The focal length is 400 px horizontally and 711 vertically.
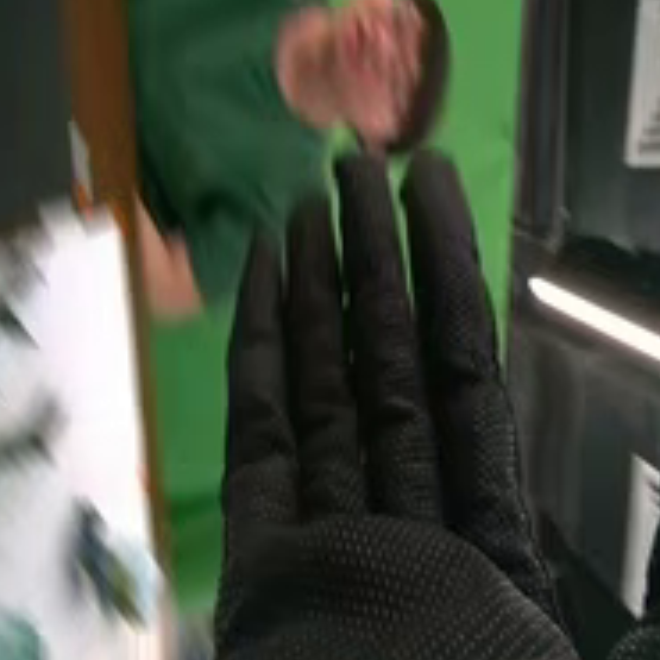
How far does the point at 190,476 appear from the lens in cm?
142.1

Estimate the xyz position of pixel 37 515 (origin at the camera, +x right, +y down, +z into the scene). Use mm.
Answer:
(-176, 63, 255)

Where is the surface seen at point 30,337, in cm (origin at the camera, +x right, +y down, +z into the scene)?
(-17.9, 0.3, 25.5)

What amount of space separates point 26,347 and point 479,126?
123.8 cm

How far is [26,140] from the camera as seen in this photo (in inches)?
10.18

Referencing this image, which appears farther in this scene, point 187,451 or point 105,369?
point 187,451

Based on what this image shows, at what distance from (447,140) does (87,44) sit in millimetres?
1075

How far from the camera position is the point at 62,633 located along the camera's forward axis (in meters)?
0.275

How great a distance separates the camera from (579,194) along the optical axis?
1942 millimetres

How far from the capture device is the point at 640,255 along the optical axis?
1.676 metres

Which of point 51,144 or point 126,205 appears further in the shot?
point 126,205

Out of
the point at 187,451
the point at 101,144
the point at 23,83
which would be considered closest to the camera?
the point at 23,83

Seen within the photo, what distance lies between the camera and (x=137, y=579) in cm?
33.4

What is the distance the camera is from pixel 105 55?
0.372 metres

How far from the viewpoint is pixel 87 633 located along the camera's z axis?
30.6 centimetres

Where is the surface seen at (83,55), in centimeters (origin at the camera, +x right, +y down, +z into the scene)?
(-19.3, -12.2, 33.4)

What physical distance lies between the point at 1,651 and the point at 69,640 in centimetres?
10.0

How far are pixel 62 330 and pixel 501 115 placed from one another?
125.9cm

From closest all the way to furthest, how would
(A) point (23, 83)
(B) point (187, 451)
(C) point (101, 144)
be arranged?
(A) point (23, 83), (C) point (101, 144), (B) point (187, 451)

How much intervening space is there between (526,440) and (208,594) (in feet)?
6.216

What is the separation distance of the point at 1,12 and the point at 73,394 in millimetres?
138

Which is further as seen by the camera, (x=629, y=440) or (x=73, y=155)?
(x=629, y=440)

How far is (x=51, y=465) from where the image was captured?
0.271m
